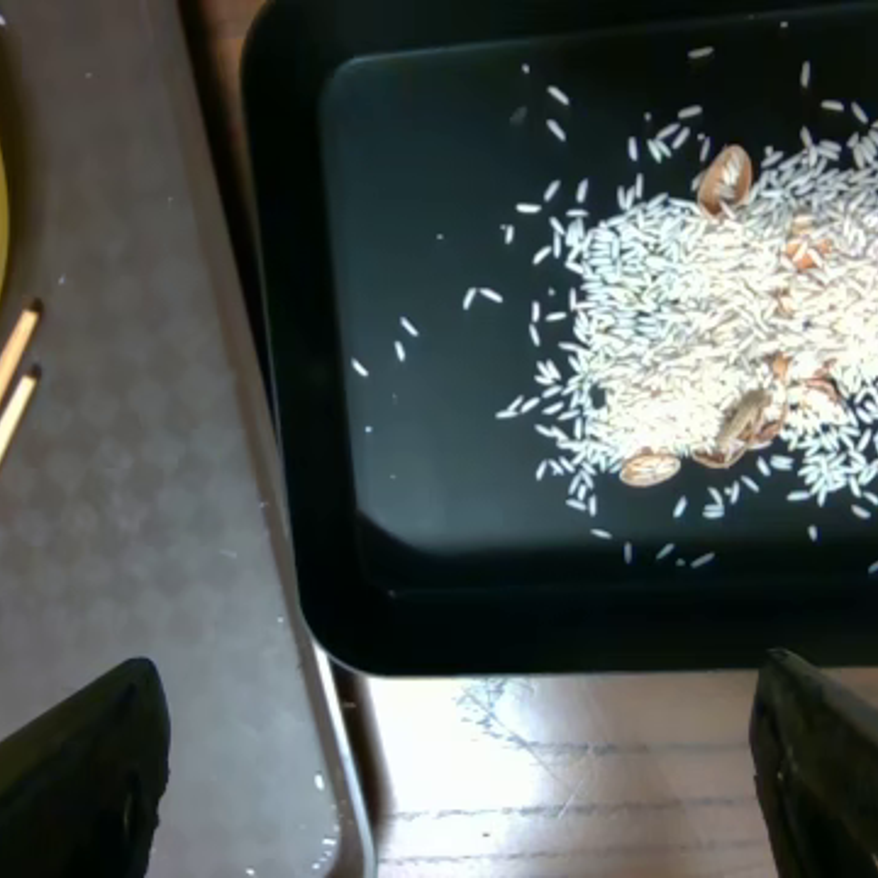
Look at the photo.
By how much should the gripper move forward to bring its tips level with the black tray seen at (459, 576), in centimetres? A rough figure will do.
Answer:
~14 centimetres
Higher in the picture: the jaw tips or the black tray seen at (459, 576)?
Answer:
the black tray seen at (459, 576)
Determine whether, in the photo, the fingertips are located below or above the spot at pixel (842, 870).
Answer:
above
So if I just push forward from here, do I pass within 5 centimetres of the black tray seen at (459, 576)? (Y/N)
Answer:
N
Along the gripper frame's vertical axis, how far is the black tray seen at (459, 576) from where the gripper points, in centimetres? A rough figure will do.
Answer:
8 centimetres down
